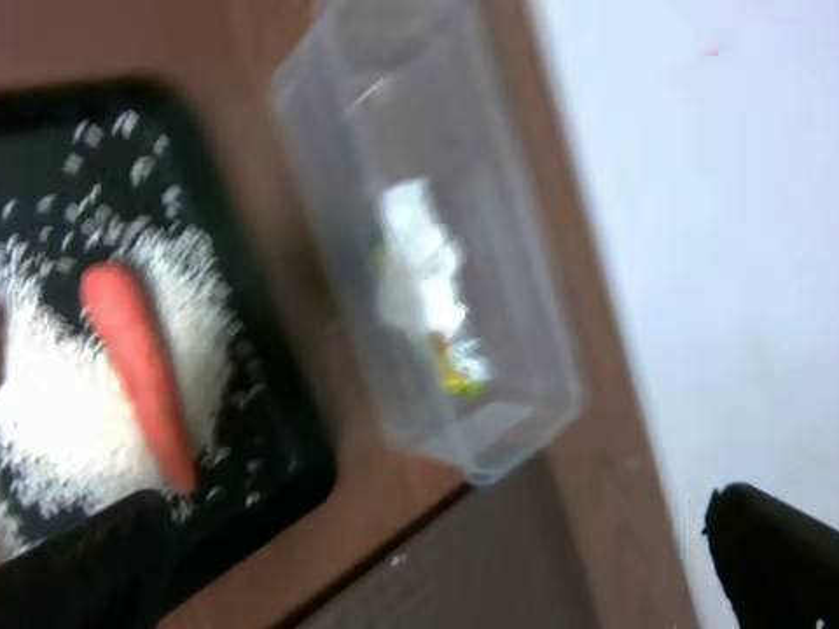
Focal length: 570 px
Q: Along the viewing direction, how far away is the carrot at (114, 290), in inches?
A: About 11.9 in from the camera.
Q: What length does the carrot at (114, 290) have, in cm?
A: Maybe 13.3 cm.
